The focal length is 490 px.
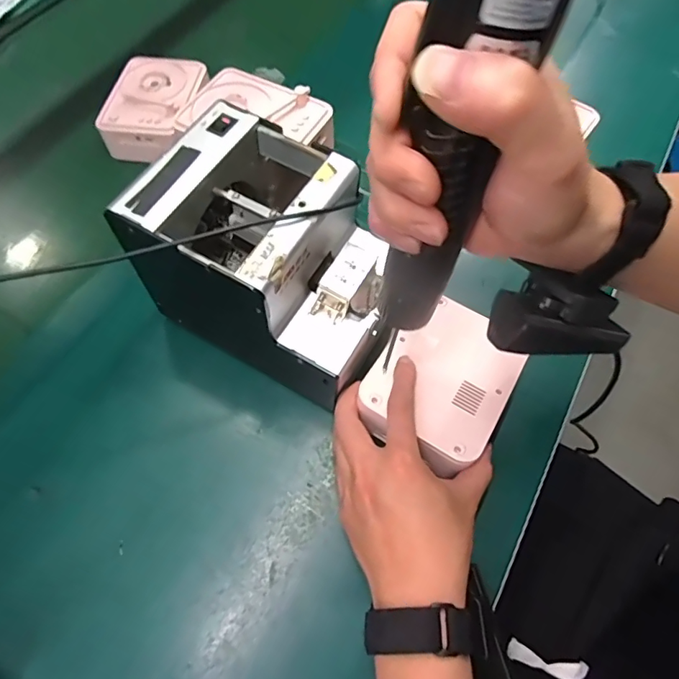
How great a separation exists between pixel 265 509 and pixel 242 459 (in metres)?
0.043

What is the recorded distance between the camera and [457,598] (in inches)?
11.25

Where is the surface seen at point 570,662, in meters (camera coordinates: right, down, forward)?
(0.182, 0.255, 0.385)

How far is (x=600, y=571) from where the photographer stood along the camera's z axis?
1.402 ft

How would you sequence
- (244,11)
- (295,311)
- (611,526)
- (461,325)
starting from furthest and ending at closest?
(244,11) > (611,526) > (461,325) > (295,311)

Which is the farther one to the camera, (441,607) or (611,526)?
(611,526)

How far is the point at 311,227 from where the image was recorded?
0.320 meters

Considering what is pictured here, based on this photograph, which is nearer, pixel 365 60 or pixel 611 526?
pixel 611 526

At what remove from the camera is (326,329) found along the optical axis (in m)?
0.359

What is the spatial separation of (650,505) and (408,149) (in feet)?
1.524

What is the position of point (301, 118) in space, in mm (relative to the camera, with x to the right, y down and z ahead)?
(-34, -200, 442)

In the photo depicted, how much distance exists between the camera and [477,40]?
151mm

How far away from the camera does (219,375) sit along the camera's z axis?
16.59 inches

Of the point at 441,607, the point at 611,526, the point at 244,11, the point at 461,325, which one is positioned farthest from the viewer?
the point at 244,11

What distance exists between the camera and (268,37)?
70.6cm

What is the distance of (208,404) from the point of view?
1.354 feet

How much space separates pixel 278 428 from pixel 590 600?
304mm

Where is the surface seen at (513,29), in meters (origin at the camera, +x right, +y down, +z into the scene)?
(0.052, -0.093, 0.146)

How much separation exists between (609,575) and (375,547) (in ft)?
0.830

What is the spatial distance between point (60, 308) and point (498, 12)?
1.489ft

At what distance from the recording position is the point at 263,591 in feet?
1.157

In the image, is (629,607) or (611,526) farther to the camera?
(611,526)

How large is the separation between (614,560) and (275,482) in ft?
1.004
